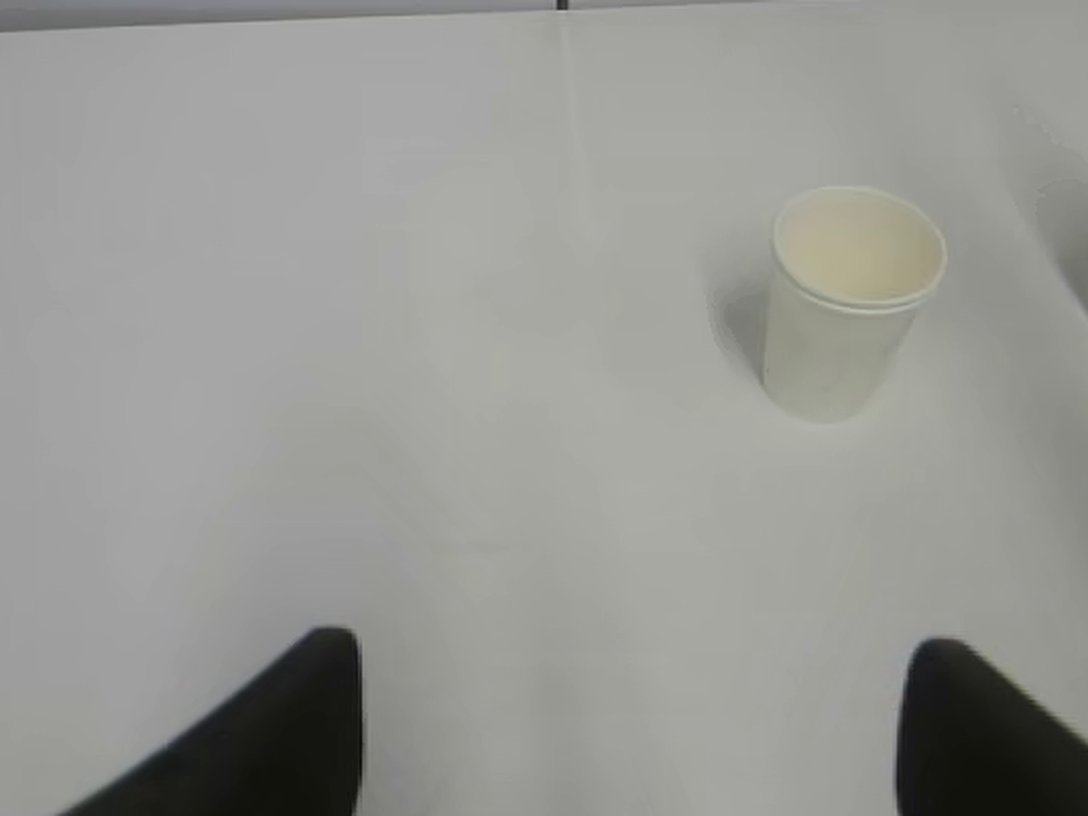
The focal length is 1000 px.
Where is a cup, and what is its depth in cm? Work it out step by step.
Pixel: (859, 255)
Edges: (847, 416), (863, 187)
Size in the image = √((863 − 847)² + (416 − 187)²) = 230 px
Real size ≈ 10.0 cm
Distance = focal length × real size / size in the image = 1000 × 10.0 / 230 = 43.5 cm
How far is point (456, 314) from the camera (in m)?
0.485
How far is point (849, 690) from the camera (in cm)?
36.7
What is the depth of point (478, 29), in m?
0.657
